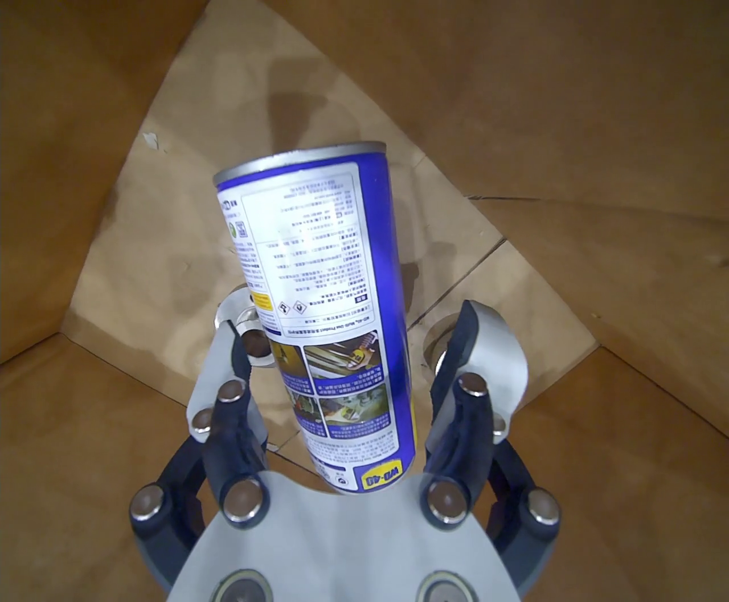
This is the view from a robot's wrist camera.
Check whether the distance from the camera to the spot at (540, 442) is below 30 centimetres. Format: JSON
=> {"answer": true}
